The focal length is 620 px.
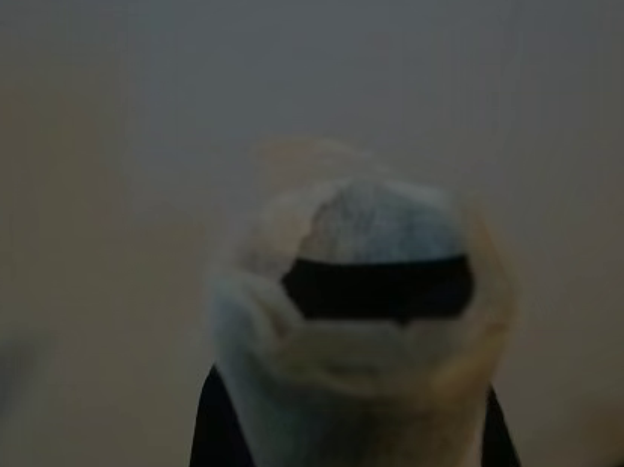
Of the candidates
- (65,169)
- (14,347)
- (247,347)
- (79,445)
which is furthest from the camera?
(79,445)

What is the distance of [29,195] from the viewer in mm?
204

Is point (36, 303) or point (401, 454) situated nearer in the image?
point (401, 454)

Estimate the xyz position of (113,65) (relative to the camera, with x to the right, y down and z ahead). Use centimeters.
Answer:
(-6.1, -5.2, 18.5)

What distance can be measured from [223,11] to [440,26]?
0.275 feet

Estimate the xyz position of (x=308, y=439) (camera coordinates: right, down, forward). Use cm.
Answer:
(0.0, 2.2, 6.7)

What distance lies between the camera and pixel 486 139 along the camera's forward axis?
0.27 m

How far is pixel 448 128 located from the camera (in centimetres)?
25.9

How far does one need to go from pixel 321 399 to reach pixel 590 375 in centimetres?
49.4

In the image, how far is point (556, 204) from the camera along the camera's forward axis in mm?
325

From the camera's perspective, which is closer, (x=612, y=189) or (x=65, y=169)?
(x=65, y=169)

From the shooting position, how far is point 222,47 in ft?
0.64

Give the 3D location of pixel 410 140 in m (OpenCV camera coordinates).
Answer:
(0.041, -0.039, 0.255)

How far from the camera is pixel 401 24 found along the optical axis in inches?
8.53

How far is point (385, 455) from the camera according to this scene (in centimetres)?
6.8

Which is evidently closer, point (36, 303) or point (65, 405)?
point (36, 303)

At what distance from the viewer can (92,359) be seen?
10.32 inches

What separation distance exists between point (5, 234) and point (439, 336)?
18.9 cm

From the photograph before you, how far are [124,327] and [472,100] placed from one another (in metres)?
0.17

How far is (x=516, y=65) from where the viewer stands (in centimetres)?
25.1

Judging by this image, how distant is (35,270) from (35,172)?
0.04 metres

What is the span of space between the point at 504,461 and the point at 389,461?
0.01 metres

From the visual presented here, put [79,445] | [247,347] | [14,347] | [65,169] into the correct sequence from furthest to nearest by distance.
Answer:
1. [79,445]
2. [14,347]
3. [65,169]
4. [247,347]
